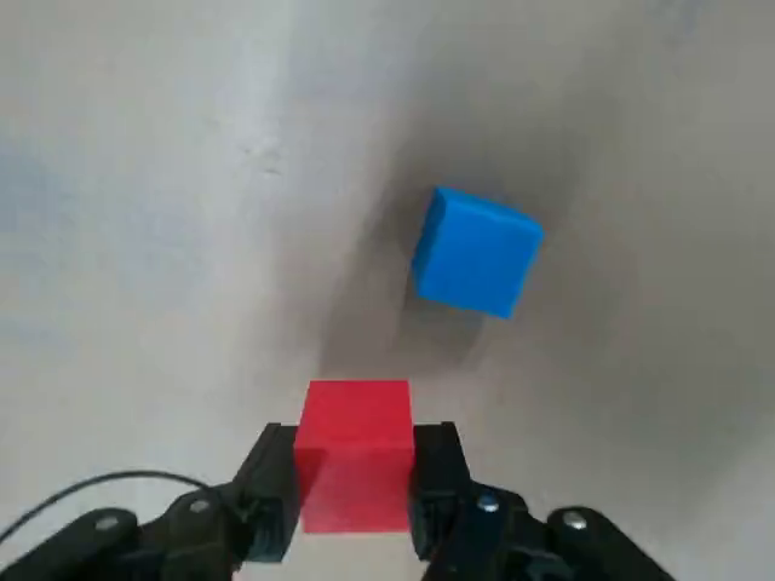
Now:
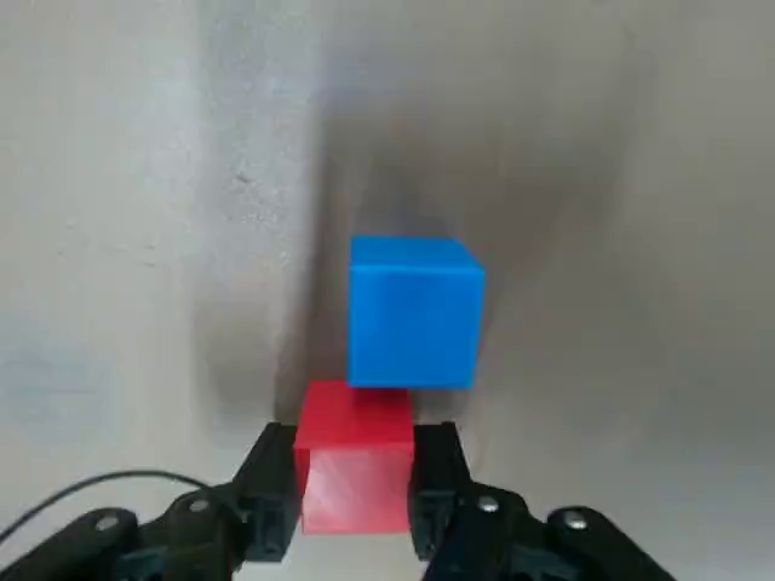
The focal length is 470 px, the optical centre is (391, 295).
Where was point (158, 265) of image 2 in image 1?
[276, 170]
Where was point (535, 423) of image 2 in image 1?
[533, 373]
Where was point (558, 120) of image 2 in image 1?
[616, 134]
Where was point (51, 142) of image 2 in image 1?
[223, 50]
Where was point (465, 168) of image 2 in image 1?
[536, 154]
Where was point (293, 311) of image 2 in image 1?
[371, 235]
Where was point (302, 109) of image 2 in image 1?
[426, 75]
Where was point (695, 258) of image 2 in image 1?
[689, 269]
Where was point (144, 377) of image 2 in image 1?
[235, 260]
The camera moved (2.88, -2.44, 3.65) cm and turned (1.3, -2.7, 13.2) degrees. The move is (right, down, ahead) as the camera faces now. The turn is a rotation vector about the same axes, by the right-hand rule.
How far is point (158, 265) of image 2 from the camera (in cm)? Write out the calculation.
In image 1: (276, 170)
Lens distortion: small
With the camera's turn undone = (276, 170) rotated by (-1.3, 2.7, -13.2) degrees = (276, 209)
Shift in x = 276 - 158 = 118 px
Pixels from centre = 276 - 391 = -115 px
Depth = (focal length · move right - pixels from centre · move ahead) / shift = (470 · 2.88 - (-115) · 3.65) / 118 = (1353.6 - (-419.75)) / 118 = 1773.35 / 118 = 15.0 cm
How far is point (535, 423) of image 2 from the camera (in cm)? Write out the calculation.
In image 1: (533, 373)
Lens distortion: small
With the camera's turn undone = (533, 373) rotated by (-1.3, 2.7, -13.2) degrees = (574, 347)
Shift in y = 347 - 423 = -76 px
Pixels from centre = 347 - 295 = 52 px
Depth = (focal length · move down - pixels from centre · move ahead) / shift = (470 · (-2.44) - 52 · 3.65) / (-76) = (-1146.8 - 189.8) / (-76) = -1336.6 / (-76) = 17.6 cm
